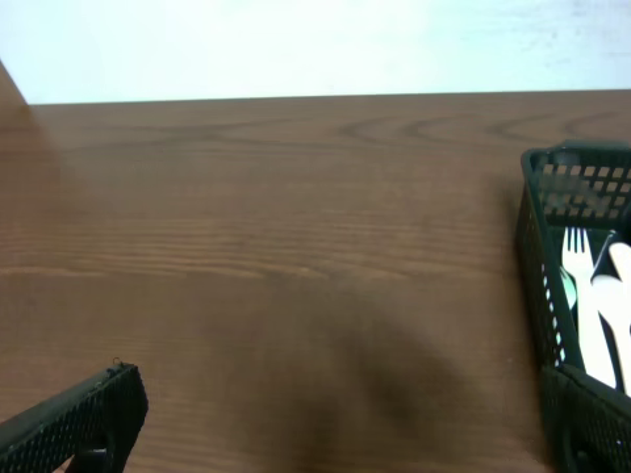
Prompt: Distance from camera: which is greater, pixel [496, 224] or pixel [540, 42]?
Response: pixel [540, 42]

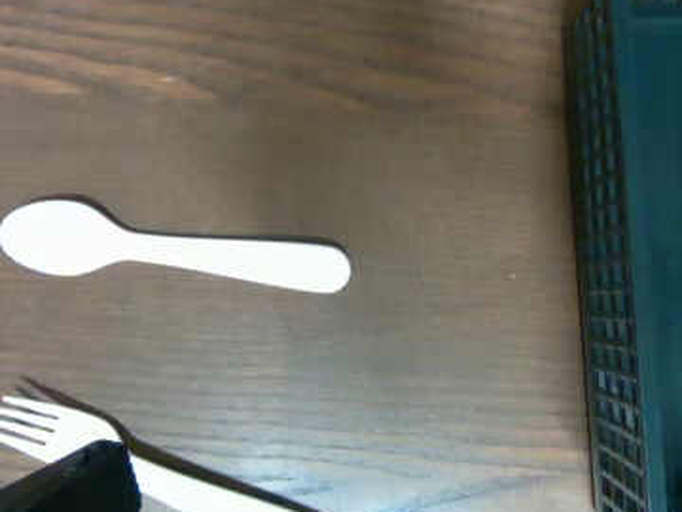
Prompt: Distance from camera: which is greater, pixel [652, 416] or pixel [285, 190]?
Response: pixel [285, 190]

